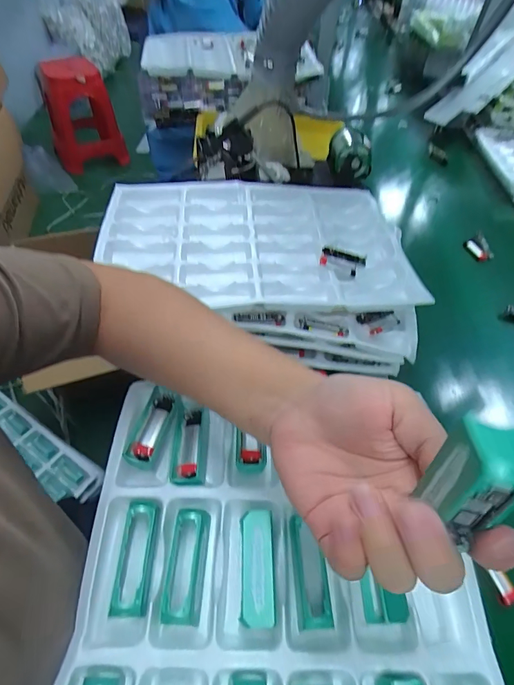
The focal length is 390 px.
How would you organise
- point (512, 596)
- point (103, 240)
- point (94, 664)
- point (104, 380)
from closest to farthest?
point (94, 664)
point (512, 596)
point (103, 240)
point (104, 380)

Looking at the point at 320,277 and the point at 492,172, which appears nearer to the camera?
the point at 320,277

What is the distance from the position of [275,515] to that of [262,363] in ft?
0.453

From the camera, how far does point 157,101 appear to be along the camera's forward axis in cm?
106.2

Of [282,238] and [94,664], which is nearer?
[94,664]

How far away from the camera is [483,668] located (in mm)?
271

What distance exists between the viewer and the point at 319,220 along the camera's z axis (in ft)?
2.165

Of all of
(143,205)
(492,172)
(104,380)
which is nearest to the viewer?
(143,205)

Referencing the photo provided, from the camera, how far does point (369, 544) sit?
0.554ft

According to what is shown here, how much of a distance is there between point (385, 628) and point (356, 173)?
0.717 m

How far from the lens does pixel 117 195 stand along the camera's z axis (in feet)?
2.222

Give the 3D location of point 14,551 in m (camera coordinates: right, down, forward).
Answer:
(-0.157, 0.136, 0.252)

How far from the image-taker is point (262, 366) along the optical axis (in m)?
0.282

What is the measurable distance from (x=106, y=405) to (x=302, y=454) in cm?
126.4

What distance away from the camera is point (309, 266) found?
1.922 feet

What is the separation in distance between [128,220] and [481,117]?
3.546ft

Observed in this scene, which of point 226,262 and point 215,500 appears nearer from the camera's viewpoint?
point 215,500

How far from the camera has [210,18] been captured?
1489 millimetres

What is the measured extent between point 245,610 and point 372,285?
43.5 cm

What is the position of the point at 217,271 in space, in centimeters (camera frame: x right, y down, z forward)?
(-5.8, -10.6, 57.8)

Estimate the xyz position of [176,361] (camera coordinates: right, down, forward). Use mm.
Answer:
(-62, 14, 299)

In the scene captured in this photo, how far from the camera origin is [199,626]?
0.945 ft

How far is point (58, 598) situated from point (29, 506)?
73 millimetres
